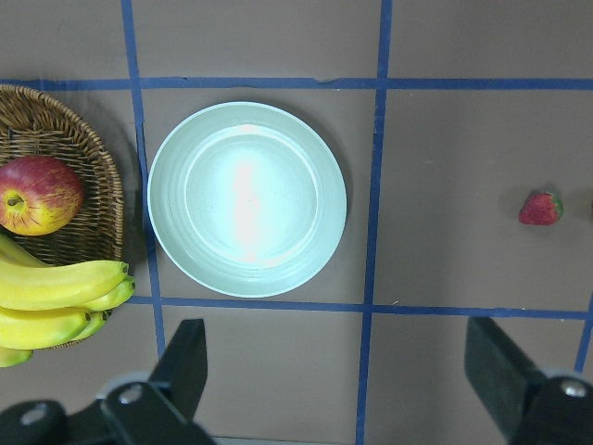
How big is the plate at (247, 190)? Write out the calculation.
True size ≈ 19.6 cm
Edges: (148, 199), (346, 199)
Apparent size = 346 - 148 = 198 px
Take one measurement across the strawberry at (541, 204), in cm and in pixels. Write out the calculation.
True size ≈ 3.0 cm
Edges: (541, 193), (541, 224)
Apparent size = 224 - 193 = 31 px
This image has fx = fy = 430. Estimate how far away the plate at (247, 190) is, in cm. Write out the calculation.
Distance = focal length · true size / apparent size = 430 · 19.6 / 198 = 42.6 cm
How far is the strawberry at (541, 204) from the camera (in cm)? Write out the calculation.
Distance = focal length · true size / apparent size = 430 · 3.0 / 31 = 41.6 cm
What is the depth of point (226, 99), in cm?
42.3
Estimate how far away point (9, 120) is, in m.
0.429
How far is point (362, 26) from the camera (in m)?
0.396
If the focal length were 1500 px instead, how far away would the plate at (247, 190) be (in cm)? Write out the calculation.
Distance = focal length · true size / apparent size = 1500 · 19.6 / 198 = 148.5 cm
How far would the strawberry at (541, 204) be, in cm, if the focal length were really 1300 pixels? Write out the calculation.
Distance = focal length · true size / apparent size = 1300 · 3.0 / 31 = 125.8 cm
